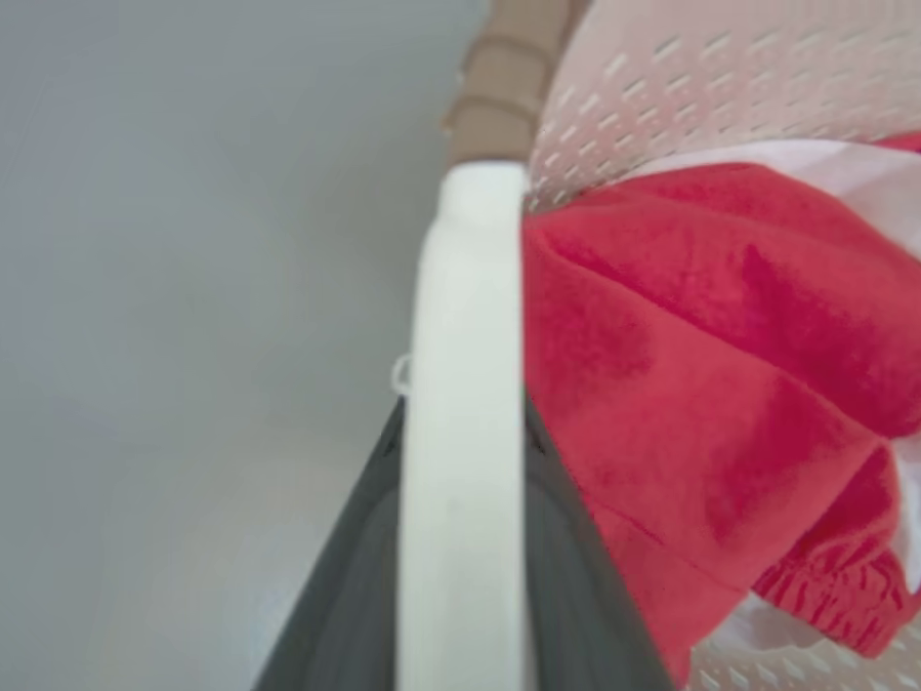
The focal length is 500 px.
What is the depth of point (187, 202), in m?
0.170
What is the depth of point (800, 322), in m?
0.122
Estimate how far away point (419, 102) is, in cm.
17.3
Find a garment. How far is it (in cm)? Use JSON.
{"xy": [777, 293], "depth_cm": 11.9}
